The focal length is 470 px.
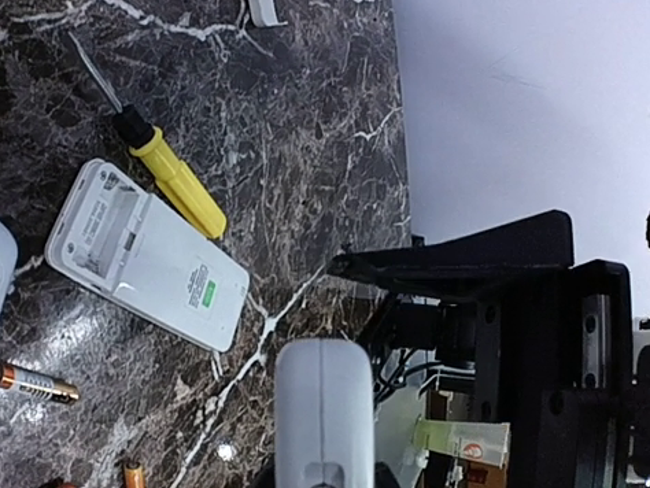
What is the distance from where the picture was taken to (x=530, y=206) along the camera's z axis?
2.317 ft

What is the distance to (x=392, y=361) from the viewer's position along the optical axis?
2.106 feet

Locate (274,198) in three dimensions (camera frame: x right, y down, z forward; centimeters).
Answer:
(-3.8, -3.5, 35.7)

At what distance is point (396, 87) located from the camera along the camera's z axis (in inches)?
24.83

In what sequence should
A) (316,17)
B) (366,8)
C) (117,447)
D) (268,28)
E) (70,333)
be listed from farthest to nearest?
(366,8), (316,17), (268,28), (117,447), (70,333)

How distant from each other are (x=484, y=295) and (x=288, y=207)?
229mm

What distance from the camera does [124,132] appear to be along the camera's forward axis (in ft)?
0.68

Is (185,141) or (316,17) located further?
(316,17)

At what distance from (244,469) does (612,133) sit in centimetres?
66.2

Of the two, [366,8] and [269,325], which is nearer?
[269,325]

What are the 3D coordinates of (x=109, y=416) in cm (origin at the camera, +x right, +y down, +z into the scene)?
(-11.1, 9.0, 21.5)

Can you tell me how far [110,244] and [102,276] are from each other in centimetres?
1.5

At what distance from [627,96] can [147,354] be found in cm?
70.3

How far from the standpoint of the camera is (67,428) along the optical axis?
19.0 cm

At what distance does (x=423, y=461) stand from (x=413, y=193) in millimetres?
545

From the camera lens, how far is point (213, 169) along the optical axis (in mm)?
286

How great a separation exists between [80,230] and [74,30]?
3.68 inches

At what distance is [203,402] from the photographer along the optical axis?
28.7 cm

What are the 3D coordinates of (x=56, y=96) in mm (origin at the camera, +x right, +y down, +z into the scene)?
(-118, -65, 178)

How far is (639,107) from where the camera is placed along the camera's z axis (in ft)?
1.89

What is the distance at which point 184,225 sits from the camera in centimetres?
24.1

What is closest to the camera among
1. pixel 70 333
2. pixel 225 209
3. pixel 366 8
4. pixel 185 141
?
pixel 70 333
